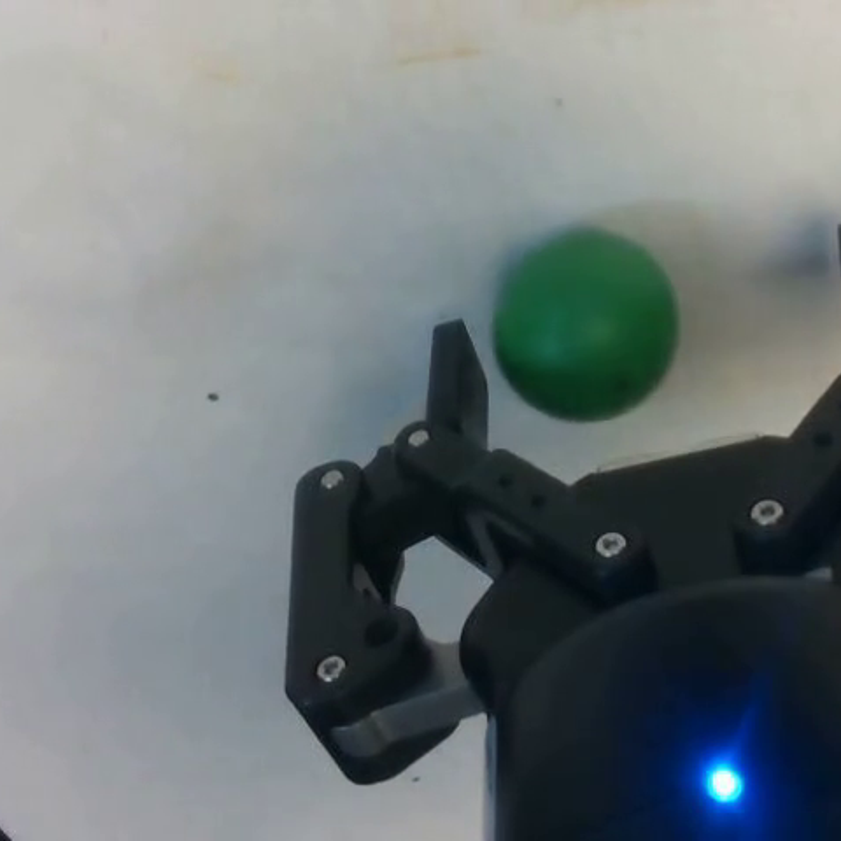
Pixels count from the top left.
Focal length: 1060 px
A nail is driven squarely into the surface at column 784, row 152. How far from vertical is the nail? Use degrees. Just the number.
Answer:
0
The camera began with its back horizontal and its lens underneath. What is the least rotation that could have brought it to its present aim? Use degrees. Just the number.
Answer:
40
